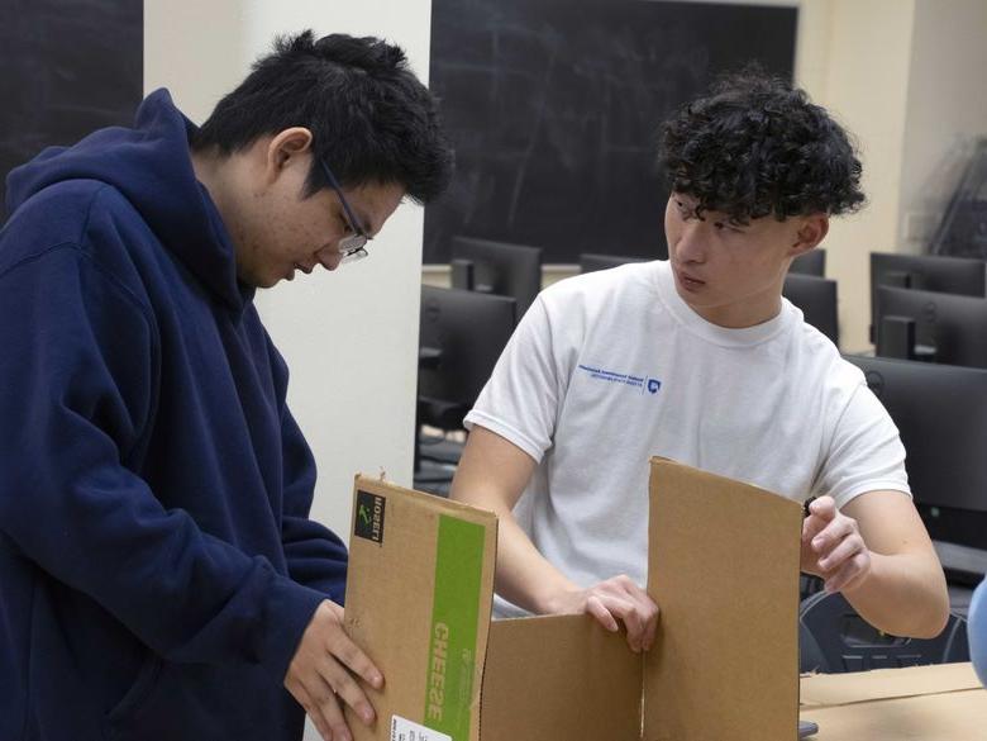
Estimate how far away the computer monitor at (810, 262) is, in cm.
650.0
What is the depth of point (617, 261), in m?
5.379
